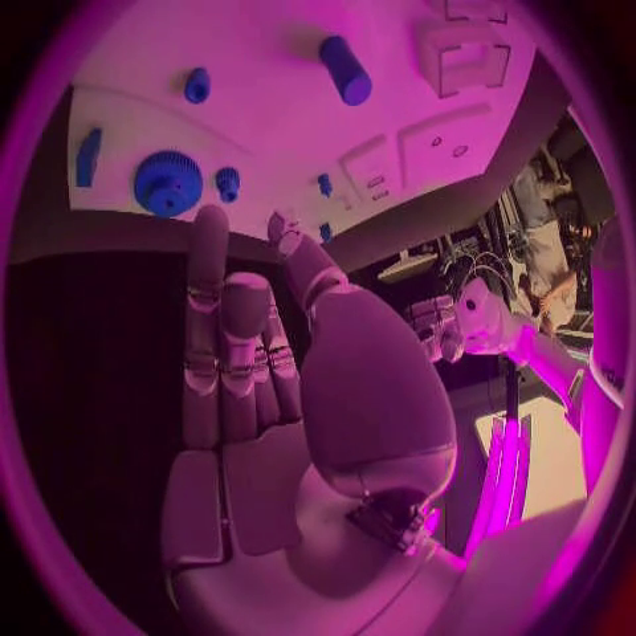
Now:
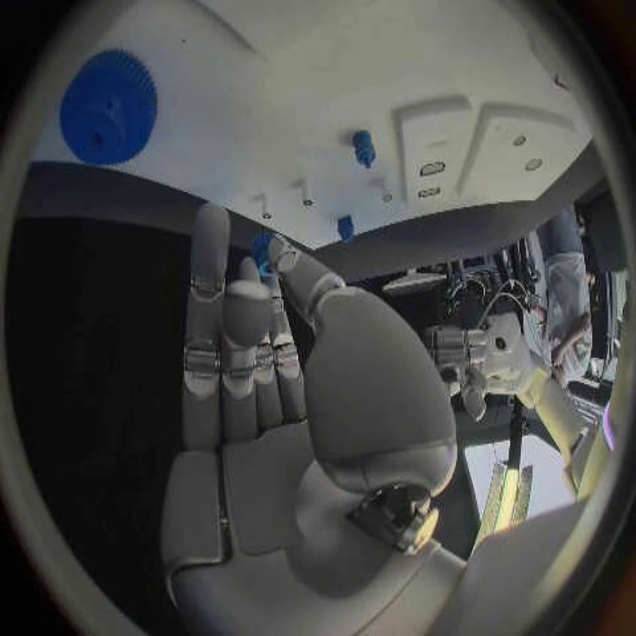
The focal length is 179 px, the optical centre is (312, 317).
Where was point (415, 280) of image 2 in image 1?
[409, 263]
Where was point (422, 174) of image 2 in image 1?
[369, 187]
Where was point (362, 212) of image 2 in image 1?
[336, 219]
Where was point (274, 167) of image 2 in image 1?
[271, 205]
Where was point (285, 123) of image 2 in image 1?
[275, 182]
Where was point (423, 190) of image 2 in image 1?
[375, 195]
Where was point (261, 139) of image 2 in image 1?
[262, 193]
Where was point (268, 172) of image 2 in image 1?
[267, 209]
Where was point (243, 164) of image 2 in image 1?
[251, 207]
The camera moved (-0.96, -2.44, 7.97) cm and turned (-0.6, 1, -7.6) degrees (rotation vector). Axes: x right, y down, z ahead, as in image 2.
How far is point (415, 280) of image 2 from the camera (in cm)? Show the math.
In image 1: (409, 263)
Lens distortion: too large to triangulate
Depth ≈ 139.6 cm
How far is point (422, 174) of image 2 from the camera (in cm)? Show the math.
In image 1: (369, 187)
Lens distortion: too large to triangulate
Depth ≈ 12.1 cm
